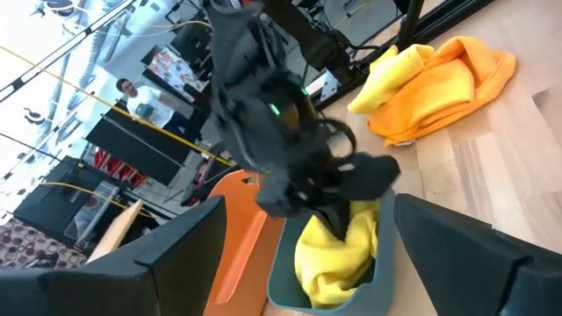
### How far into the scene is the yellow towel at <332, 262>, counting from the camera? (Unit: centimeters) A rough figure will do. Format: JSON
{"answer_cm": 33}

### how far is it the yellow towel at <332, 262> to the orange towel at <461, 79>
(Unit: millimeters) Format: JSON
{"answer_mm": 311}

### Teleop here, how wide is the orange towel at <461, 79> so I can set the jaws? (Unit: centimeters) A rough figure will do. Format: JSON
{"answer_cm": 9}

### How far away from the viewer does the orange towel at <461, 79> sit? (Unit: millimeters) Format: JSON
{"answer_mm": 399}

